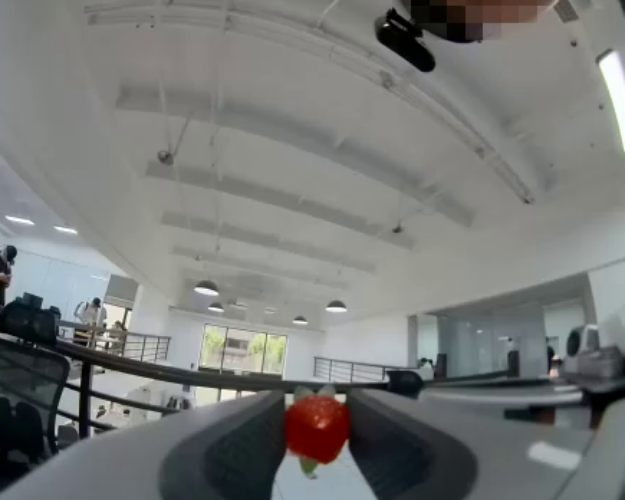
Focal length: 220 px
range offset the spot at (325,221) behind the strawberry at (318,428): 4.02 m
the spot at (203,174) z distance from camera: 3.38 m
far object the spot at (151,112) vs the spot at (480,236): the spot at (480,236)
